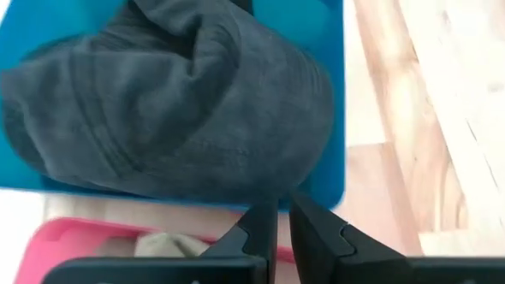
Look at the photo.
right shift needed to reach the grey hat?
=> No
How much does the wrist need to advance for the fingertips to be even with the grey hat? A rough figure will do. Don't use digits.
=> Two inches
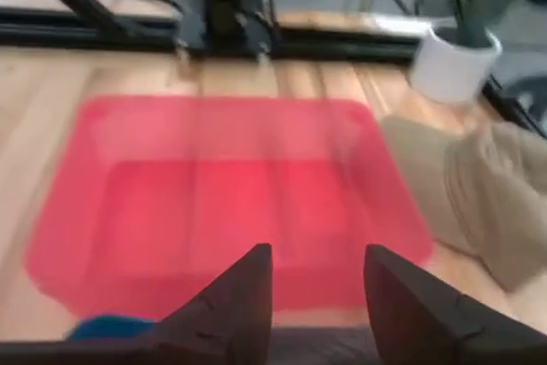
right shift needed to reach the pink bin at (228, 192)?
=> No
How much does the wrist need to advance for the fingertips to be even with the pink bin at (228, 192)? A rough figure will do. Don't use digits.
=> Ten inches
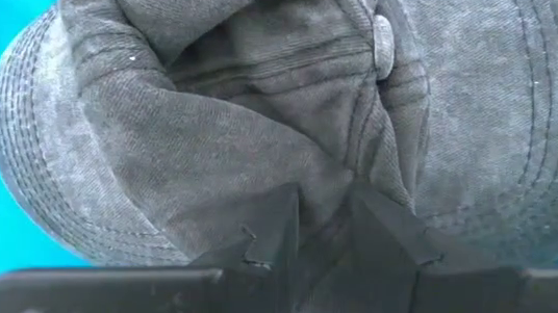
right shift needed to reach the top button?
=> Yes
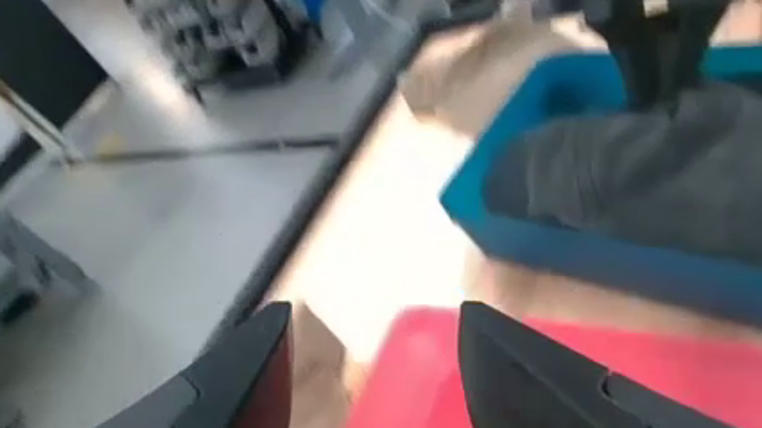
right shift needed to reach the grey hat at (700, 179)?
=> Yes
